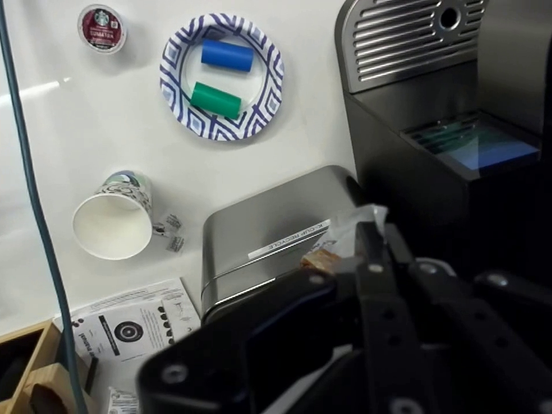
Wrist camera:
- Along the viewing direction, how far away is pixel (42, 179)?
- Depth: 58.0cm.
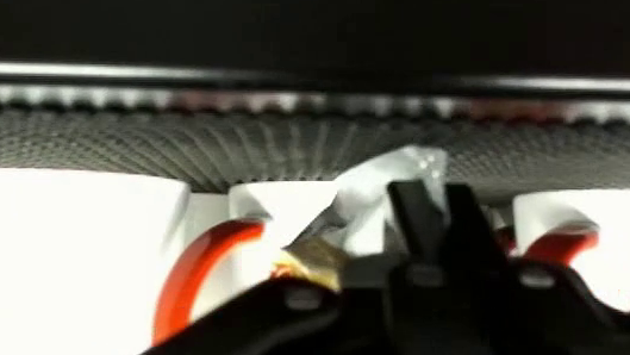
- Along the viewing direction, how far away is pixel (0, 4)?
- Depth: 12.4cm.
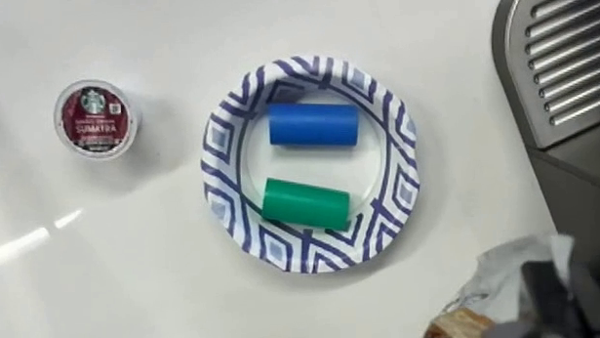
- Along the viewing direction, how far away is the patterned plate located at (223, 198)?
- Depth: 50.8cm.
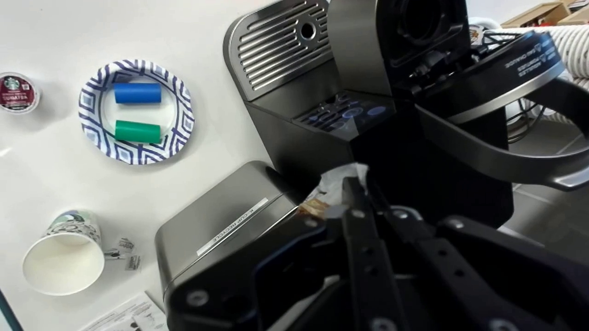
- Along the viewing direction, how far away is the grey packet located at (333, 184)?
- Depth: 16.8cm.
